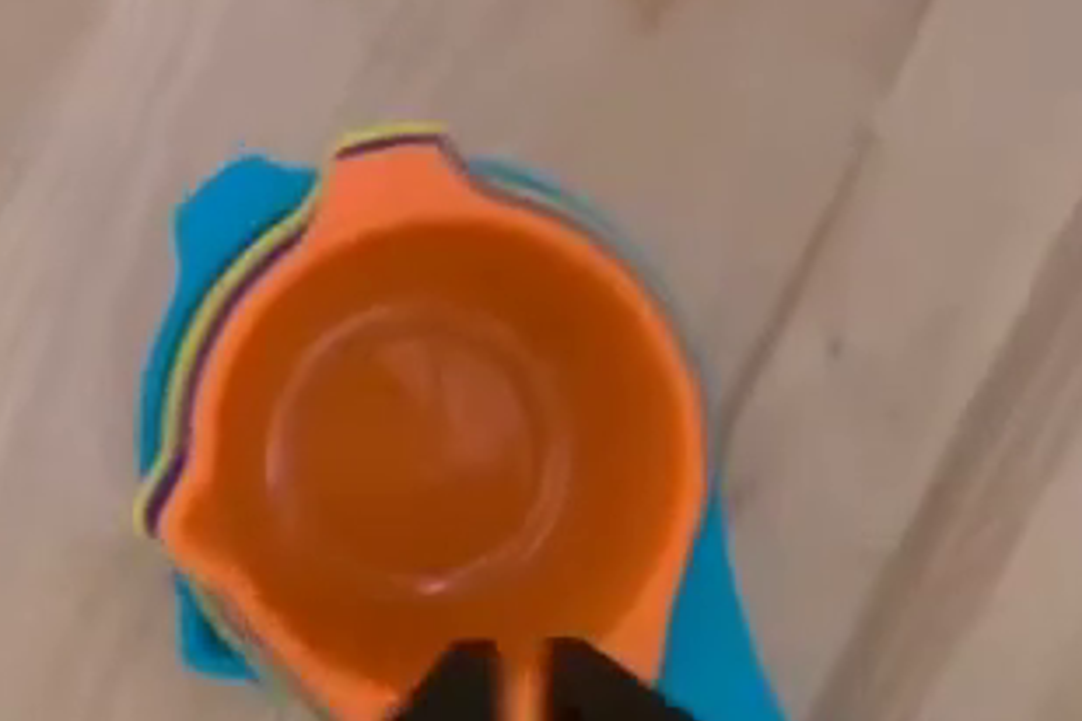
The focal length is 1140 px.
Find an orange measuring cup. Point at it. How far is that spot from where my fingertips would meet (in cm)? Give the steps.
Where the fingertips would meet: at (527, 706), depth ~ 11.0 cm
Orange measuring cup: at (439, 477), depth ~ 17.8 cm
Ahead = object depth - fingertip depth = 17.8 - 11.0 = 6.8 cm
Right of the fingertips ~ -0.8 cm
Down from the fingertips ~ -2.4 cm
Distance = sqrt(ahead**2 + right**2 + down**2) = sqrt(6.8**2 + (-0.8)**2 + (-2.4)**2) = 7.3 cm
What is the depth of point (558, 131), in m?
0.216
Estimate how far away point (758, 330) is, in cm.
22.5
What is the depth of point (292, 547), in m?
0.169
